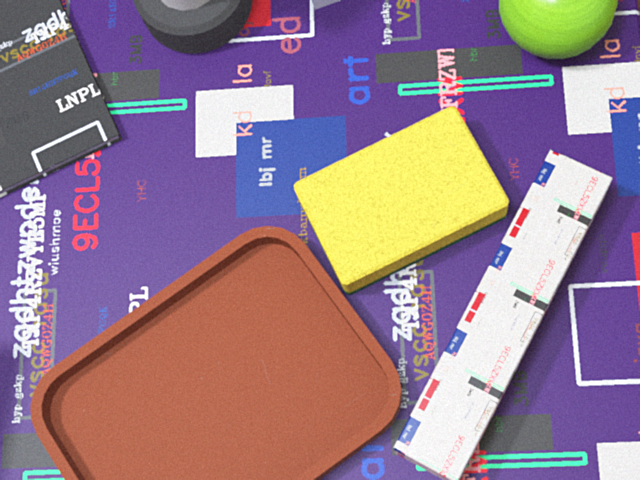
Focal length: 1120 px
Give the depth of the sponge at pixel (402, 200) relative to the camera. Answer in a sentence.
It's about 67.8 cm away.
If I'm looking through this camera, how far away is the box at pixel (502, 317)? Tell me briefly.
Maybe 64.6 cm.
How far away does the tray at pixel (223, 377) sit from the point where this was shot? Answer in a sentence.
Its depth is about 68.9 cm.
